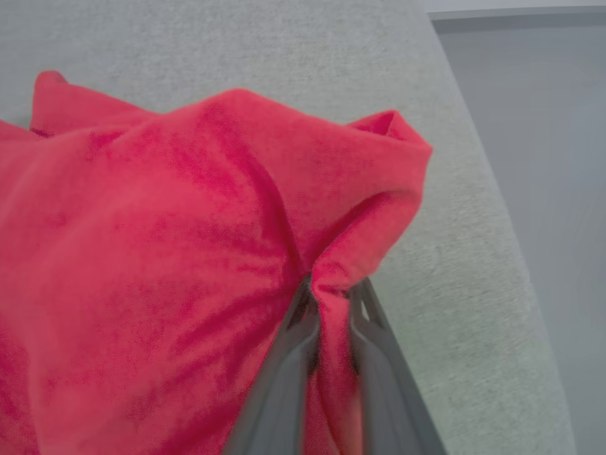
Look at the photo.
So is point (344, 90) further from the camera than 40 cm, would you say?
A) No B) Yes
A) No
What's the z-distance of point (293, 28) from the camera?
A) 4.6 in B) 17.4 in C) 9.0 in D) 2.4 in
C) 9.0 in
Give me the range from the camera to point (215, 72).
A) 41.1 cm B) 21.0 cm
B) 21.0 cm
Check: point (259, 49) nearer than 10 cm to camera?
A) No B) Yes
A) No
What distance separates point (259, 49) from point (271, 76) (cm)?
2.8 cm
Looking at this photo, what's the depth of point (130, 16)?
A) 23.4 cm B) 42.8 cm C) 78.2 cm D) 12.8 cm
A) 23.4 cm
